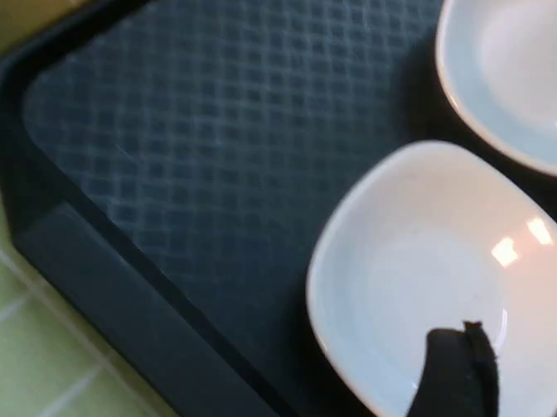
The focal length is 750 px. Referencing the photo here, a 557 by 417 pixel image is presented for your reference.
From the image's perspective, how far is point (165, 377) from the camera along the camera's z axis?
0.932 feet

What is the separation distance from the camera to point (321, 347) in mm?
300

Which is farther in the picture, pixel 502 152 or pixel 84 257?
pixel 502 152

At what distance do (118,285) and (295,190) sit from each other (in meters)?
0.096

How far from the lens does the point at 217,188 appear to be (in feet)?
1.120

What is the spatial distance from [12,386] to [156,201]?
9.1 cm

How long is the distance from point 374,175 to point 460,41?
0.098 metres

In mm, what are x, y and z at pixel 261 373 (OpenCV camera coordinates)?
(-7, 70, 320)

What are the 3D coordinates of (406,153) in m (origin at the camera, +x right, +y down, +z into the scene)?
(0.057, -0.025, 0.331)

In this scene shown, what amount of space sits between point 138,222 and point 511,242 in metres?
0.170

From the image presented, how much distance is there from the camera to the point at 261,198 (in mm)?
345

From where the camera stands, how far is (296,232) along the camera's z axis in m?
0.343

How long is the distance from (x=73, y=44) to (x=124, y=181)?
66mm

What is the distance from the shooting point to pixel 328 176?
0.355 meters

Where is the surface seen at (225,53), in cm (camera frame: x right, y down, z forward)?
(-2.5, -7.4, 36.3)

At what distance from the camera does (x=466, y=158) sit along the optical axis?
0.340 meters

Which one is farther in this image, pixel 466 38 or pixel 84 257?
pixel 466 38

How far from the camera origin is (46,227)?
29.2 centimetres

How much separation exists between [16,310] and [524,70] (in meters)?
0.273

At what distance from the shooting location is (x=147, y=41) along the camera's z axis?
356mm
